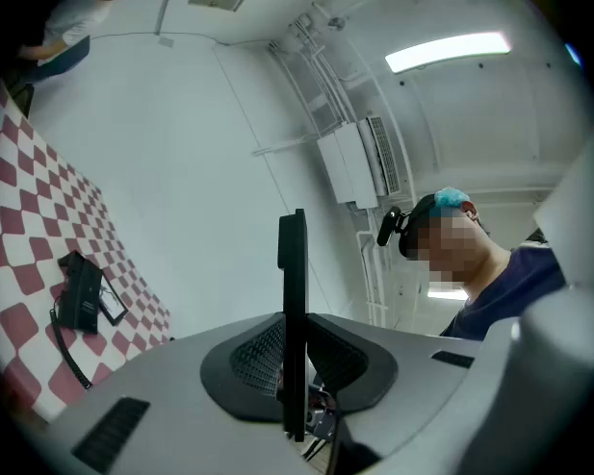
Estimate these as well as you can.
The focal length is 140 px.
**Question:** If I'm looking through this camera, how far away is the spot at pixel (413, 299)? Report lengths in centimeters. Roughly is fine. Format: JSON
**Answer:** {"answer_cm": 244}

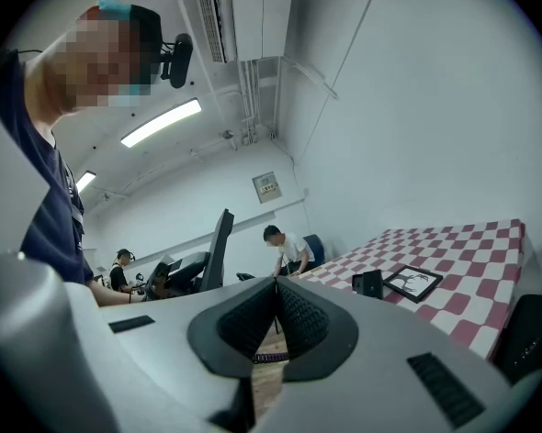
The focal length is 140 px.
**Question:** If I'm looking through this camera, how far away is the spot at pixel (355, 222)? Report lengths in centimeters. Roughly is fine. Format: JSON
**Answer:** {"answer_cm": 145}

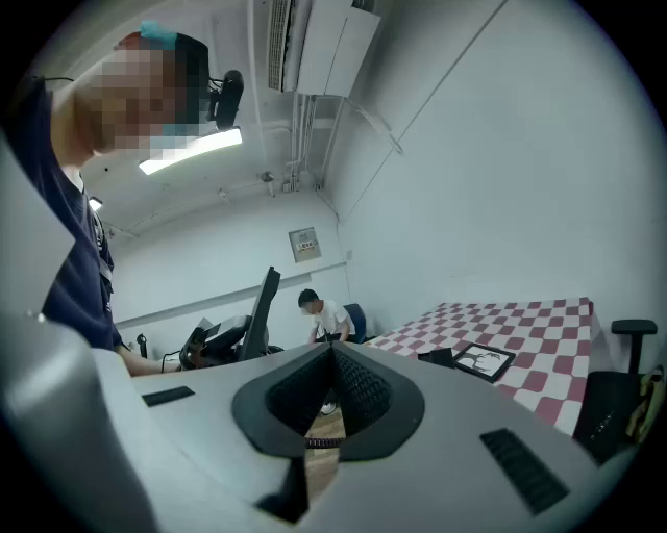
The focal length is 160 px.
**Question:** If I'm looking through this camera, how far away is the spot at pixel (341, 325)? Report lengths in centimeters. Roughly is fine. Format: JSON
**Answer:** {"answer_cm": 167}

